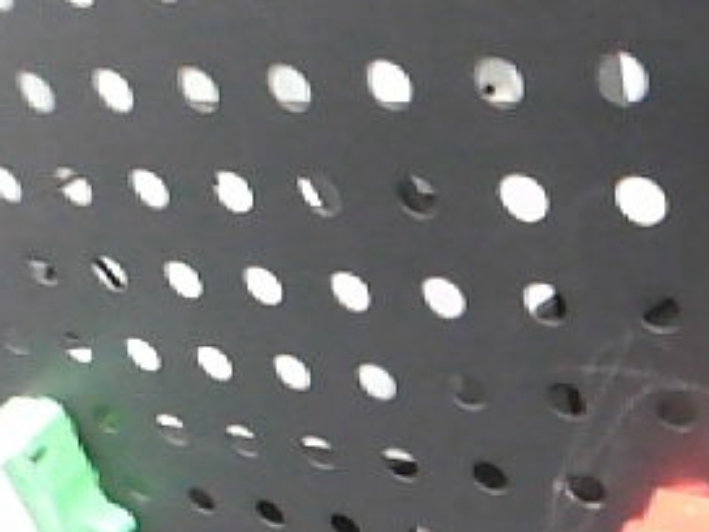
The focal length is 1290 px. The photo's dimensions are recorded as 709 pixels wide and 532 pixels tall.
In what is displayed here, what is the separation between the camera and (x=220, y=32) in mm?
182

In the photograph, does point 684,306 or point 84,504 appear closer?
point 684,306

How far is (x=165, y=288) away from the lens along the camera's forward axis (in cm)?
21.6

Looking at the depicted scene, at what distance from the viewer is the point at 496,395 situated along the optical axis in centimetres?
19.1

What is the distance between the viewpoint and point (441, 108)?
0.555ft

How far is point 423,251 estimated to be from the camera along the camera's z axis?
0.184 metres

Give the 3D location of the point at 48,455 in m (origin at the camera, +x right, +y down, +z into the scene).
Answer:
(-0.055, 0.035, 0.241)

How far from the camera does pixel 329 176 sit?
185 mm

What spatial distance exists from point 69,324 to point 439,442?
0.241ft

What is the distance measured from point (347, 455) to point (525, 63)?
84 millimetres

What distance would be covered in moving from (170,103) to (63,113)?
22mm

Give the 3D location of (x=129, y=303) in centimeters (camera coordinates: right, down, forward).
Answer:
(-3.8, 0.7, 22.3)

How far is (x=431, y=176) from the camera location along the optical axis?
17.7cm

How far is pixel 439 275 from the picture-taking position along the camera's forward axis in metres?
0.185

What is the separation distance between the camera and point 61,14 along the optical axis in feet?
0.643

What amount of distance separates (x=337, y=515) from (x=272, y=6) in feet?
0.310

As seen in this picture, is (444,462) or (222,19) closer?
(222,19)

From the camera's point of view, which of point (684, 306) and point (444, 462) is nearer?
point (684, 306)

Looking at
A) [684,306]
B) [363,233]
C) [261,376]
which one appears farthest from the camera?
[261,376]

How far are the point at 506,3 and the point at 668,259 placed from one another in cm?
3.9

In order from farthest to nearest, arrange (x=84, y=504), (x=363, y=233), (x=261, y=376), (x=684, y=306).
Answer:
(x=84, y=504)
(x=261, y=376)
(x=363, y=233)
(x=684, y=306)

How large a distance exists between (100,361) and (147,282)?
25mm

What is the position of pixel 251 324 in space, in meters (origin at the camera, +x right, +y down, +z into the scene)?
(-0.017, 0.010, 0.211)
